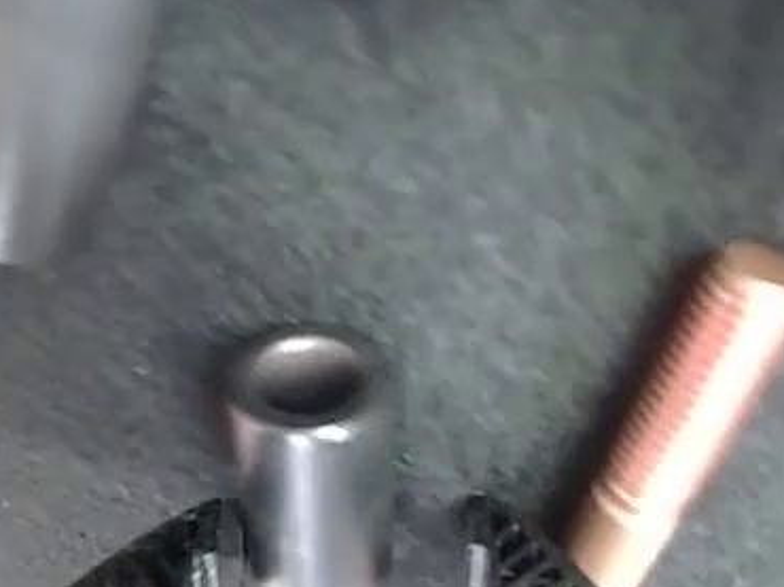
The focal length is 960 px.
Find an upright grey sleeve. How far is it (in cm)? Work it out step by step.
Pixel: (308, 471)
Edge pixels: (237, 483), (394, 480)
Size in the image = √((394 − 237)² + (483 − 480)²) = 157 px
Real size ≈ 2.0 cm
Depth = focal length × real size ÷ size in the image = 960 × 2.0 ÷ 157 = 12.2 cm
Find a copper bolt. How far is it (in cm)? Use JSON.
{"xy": [685, 418], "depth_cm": 10.8}
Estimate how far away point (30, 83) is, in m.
0.090
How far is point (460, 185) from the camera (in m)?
0.101
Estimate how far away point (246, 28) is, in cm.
9.5
